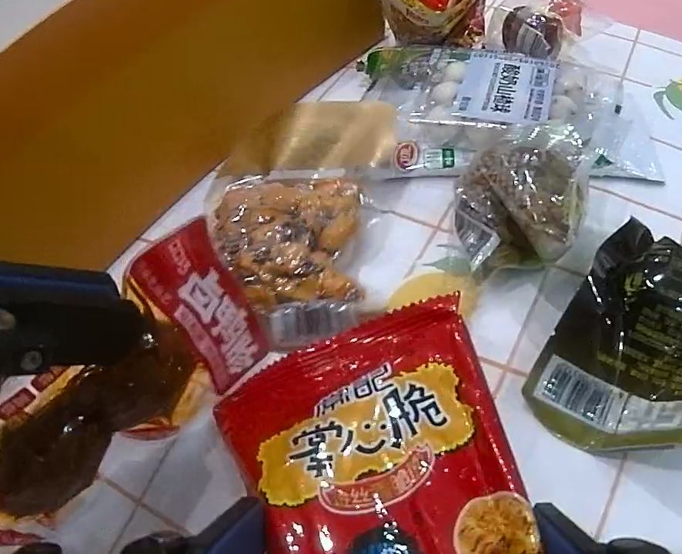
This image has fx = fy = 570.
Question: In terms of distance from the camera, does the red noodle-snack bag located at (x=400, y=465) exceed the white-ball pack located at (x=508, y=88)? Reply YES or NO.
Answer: NO.

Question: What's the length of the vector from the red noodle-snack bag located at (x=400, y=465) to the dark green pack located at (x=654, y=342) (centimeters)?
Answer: 9.3 cm.

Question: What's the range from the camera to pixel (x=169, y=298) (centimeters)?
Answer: 15.6 cm.

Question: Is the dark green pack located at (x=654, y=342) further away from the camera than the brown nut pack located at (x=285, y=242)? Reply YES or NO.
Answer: NO.

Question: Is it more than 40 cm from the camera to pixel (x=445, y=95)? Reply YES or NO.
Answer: NO.

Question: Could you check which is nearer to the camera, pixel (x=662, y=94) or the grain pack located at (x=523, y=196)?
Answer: The grain pack located at (x=523, y=196).

